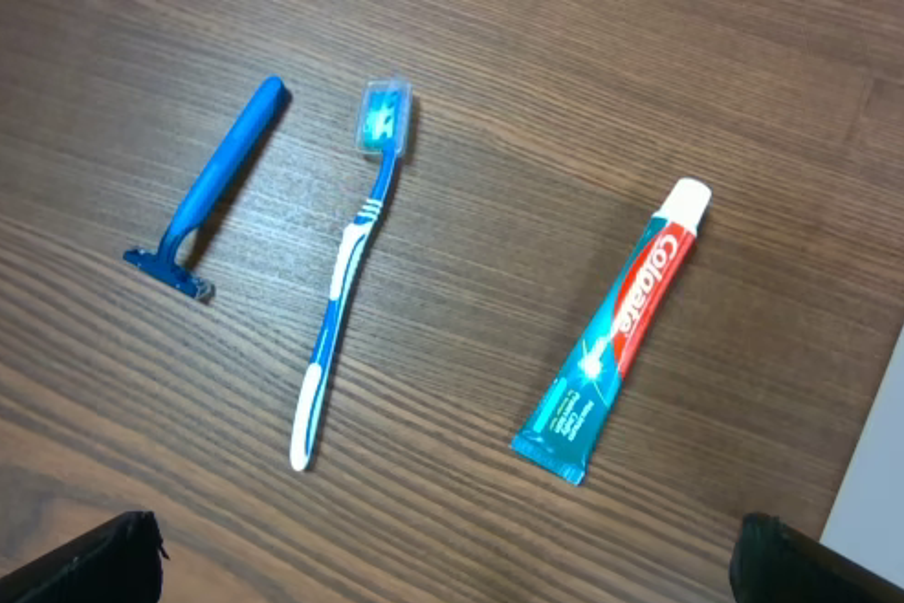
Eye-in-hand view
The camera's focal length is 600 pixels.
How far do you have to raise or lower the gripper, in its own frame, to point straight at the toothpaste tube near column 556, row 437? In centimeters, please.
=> 8.6 down
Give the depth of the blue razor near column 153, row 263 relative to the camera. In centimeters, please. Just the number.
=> 27.8
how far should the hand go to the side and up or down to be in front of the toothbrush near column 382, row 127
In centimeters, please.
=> 3.1 left; 3.6 up
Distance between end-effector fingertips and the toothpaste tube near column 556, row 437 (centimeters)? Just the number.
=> 17.6
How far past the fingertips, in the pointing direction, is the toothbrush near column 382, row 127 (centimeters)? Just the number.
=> 21.7
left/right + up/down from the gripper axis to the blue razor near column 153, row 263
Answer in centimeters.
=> 13.9 left; 2.1 down
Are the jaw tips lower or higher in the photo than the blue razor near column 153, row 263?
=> lower
